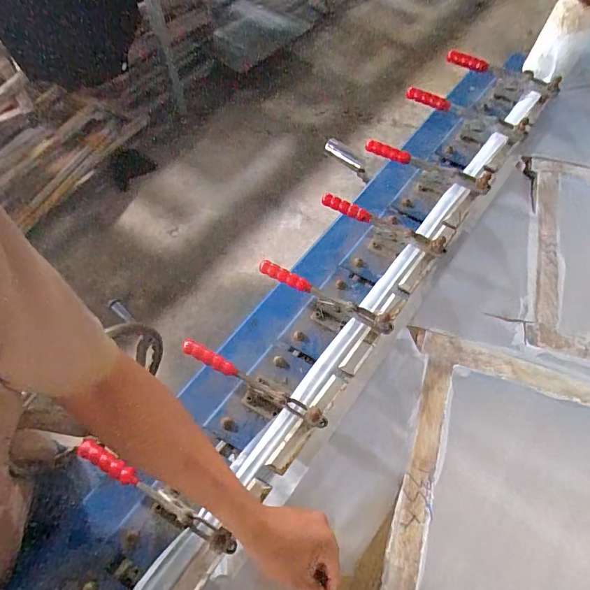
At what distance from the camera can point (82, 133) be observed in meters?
1.450

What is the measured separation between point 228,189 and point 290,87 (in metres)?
0.651

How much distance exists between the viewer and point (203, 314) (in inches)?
53.93

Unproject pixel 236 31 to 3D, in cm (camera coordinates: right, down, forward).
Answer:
(-23.4, -105.7, 158.1)

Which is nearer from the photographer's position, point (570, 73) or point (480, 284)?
point (480, 284)

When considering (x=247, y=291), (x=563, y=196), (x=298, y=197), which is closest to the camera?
(x=563, y=196)

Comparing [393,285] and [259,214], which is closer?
[393,285]

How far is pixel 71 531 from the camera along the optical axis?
0.474 m

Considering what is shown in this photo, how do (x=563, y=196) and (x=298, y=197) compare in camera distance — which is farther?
(x=298, y=197)

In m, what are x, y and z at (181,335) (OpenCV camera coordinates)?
(-0.381, 0.137, 1.324)

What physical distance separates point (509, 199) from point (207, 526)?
74.0cm

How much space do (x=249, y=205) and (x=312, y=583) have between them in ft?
4.582

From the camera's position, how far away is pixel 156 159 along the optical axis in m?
1.645

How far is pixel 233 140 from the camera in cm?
166.1

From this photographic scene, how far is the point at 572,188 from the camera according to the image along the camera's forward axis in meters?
0.746

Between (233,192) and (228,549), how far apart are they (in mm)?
1401

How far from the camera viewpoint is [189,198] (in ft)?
5.115

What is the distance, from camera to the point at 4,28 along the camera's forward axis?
1345 millimetres

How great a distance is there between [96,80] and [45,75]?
0.621 feet

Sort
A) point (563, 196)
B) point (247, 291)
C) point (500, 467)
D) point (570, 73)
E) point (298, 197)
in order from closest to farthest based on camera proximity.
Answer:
point (500, 467) < point (563, 196) < point (570, 73) < point (247, 291) < point (298, 197)

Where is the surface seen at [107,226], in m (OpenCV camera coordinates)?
(-0.772, -0.283, 1.622)

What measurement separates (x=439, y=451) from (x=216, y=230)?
1.159 meters

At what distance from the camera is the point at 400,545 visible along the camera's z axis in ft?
1.564
